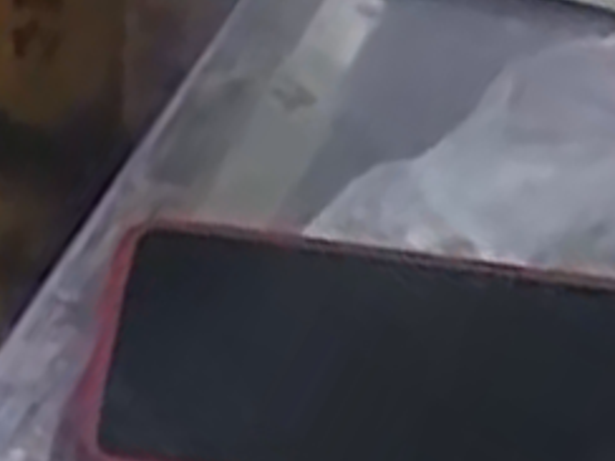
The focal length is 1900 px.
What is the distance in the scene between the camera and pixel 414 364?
46.5 centimetres

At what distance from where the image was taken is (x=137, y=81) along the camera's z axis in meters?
1.126

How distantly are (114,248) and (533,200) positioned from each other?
0.113 metres

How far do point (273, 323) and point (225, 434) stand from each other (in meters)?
0.040

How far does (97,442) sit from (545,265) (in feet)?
0.442

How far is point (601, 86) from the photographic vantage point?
505 mm

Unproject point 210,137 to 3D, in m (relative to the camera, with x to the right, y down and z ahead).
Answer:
(-0.028, -0.027, 0.543)

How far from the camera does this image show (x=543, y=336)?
18.72 inches

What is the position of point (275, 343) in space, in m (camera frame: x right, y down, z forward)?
(-0.008, 0.028, 0.468)

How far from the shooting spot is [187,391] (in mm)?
453

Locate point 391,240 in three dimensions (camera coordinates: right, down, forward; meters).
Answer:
(0.022, 0.003, 0.500)

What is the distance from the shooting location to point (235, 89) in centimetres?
55.8

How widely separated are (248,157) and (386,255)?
0.220ft

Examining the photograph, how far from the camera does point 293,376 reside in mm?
462

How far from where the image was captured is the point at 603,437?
1.475 feet

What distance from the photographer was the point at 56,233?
1191 mm
